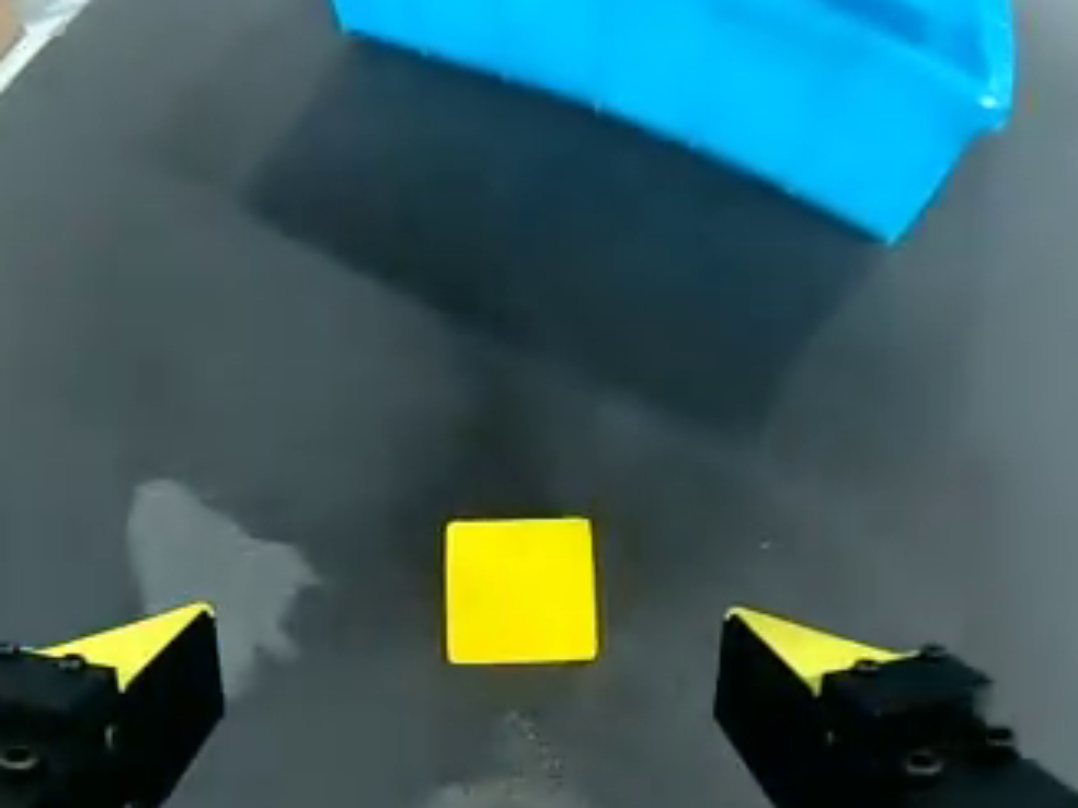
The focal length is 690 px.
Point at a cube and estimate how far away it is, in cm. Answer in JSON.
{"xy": [517, 592], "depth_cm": 13.5}
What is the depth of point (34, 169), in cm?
24.1
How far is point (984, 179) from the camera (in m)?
0.204
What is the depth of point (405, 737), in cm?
15.1
